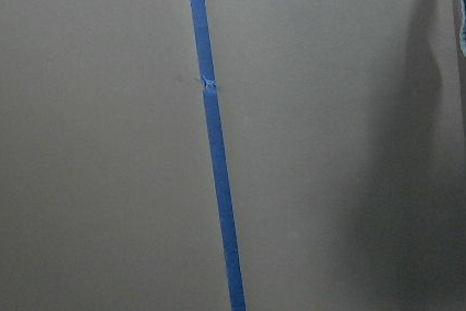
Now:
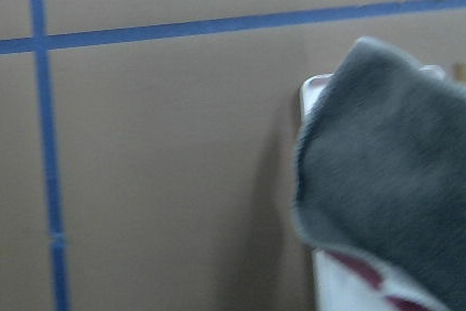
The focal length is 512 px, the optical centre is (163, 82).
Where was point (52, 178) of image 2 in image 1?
[201, 26]
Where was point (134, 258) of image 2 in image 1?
[287, 105]
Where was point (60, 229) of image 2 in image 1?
[212, 77]
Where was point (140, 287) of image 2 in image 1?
[293, 133]
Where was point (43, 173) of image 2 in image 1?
[192, 21]
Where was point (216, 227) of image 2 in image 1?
[370, 73]
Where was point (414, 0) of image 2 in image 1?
out of view
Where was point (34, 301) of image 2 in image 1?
[189, 147]
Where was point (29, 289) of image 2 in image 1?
[183, 136]
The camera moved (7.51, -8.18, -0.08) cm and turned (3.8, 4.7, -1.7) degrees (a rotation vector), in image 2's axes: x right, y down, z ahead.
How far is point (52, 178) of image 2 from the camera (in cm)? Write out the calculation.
In image 1: (201, 26)
Lens distortion: small
With the camera's turn undone = (201, 26) rotated by (-3.8, -4.7, 1.7) degrees = (160, 61)
Parallax in y = 61 - 178 = -117 px
Pixels from centre = 61 - 82 = -21 px
Depth = (focal length * move down - pixels from centre * move ahead) / parallax = (512 * (-8.18) - (-21) * (-0.08)) / (-117) = (-4188.16 - 1.68) / (-117) = -4189.84 / (-117) = 35.8 cm
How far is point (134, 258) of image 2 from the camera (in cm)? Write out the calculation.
In image 1: (287, 105)
Lens distortion: small
With the camera's turn undone = (287, 105) rotated by (-3.8, -4.7, 1.7) degrees = (243, 142)
Parallax in y = 142 - 258 = -116 px
Pixels from centre = 142 - 82 = 60 px
Depth = (focal length * move down - pixels from centre * move ahead) / parallax = (512 * (-8.18) - 60 * (-0.08)) / (-116) = (-4188.16 - (-4.8)) / (-116) = -4183.36 / (-116) = 36.1 cm
